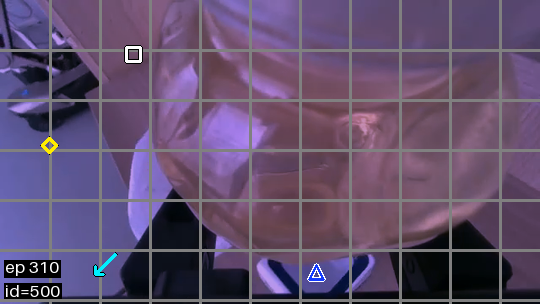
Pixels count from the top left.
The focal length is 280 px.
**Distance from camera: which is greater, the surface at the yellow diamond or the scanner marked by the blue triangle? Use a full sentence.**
Of the surface at the yellow diamond and the scanner marked by the blue triangle, the more distant from the viewpoint is the surface at the yellow diamond.

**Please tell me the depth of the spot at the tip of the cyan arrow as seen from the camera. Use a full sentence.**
The range from the camera to the spot at the tip of the cyan arrow is 1.11 metres.

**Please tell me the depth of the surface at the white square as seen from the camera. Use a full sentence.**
Relative to the camera, the surface at the white square sits at a depth of 0.69 metres.

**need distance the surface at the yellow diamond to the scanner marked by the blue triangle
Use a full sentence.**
The straight-line distance between the surface at the yellow diamond and the scanner marked by the blue triangle is 1.83 metres.

